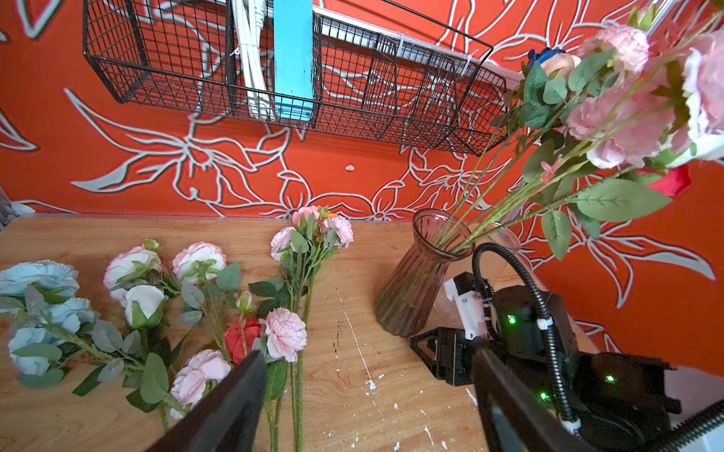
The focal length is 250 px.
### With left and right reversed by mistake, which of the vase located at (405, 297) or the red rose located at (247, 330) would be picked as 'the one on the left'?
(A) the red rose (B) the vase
B

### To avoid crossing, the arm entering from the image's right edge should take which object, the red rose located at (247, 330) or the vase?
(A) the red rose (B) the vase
B

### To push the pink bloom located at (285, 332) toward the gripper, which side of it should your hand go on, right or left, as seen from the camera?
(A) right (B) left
B

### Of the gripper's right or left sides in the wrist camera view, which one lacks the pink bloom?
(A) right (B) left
A

